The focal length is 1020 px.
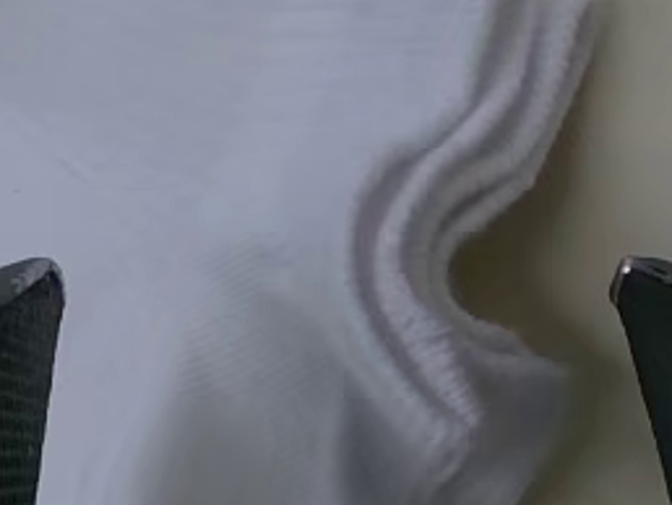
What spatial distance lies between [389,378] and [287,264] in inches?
0.78

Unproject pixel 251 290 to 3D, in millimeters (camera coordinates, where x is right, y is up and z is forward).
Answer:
(-11, -5, 126)

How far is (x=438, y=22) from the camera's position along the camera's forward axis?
0.122m

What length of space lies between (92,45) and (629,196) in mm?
93

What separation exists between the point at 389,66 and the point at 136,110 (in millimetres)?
49

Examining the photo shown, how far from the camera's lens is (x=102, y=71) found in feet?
0.535

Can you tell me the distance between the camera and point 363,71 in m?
0.128

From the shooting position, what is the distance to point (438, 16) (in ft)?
0.401

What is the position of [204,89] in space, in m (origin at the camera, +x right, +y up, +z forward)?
(-0.020, 0.024, 0.150)

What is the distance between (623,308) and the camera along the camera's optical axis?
109mm

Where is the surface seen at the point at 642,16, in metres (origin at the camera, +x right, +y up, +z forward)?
(0.035, 0.027, 0.119)

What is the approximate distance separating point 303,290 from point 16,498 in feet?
0.146

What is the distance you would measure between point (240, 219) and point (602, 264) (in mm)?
46

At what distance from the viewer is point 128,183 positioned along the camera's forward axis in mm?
155

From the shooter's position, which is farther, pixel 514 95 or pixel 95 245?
pixel 95 245

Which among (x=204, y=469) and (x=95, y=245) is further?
(x=95, y=245)

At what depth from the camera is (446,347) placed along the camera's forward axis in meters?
0.111

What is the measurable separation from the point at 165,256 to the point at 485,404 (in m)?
0.054

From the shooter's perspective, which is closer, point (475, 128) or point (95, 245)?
point (475, 128)

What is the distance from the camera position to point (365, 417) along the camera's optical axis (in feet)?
0.375

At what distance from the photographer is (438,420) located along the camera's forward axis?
111mm
